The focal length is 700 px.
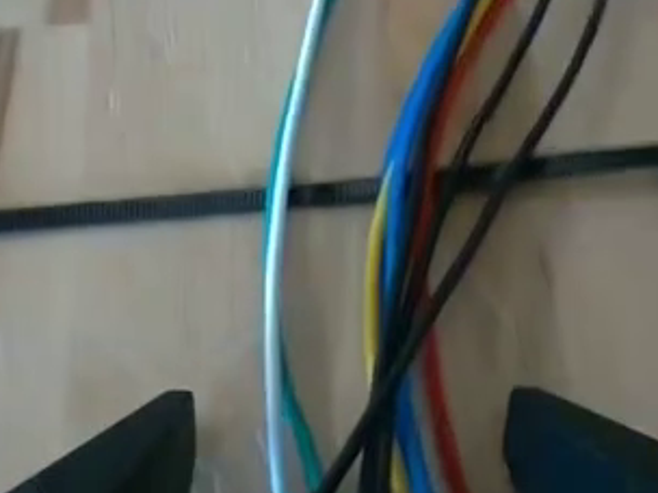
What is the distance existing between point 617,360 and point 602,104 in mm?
51

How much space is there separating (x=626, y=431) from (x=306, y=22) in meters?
0.099

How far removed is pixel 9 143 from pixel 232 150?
0.141 ft

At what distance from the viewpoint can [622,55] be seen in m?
0.143

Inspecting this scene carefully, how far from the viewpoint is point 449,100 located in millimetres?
139

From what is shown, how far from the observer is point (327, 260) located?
120 millimetres

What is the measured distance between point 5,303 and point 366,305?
0.202 ft

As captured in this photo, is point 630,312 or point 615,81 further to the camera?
point 615,81

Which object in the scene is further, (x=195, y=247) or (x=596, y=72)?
(x=596, y=72)

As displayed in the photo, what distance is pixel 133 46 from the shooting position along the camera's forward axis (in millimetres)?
143

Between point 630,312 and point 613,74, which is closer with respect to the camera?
point 630,312

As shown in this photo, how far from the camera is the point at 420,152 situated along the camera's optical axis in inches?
5.19

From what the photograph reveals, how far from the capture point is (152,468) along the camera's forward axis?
78 mm

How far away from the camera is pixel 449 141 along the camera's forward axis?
13.5 cm

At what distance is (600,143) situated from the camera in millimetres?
135

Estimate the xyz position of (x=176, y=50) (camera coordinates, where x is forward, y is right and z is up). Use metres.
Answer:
(0.142, -0.031, 0.039)

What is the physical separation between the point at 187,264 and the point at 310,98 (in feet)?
0.135

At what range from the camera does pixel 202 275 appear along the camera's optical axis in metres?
0.119

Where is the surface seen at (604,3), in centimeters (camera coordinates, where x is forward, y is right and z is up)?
(15.2, 5.7, 5.0)

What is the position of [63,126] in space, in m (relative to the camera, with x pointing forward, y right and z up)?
(0.134, -0.051, 0.023)
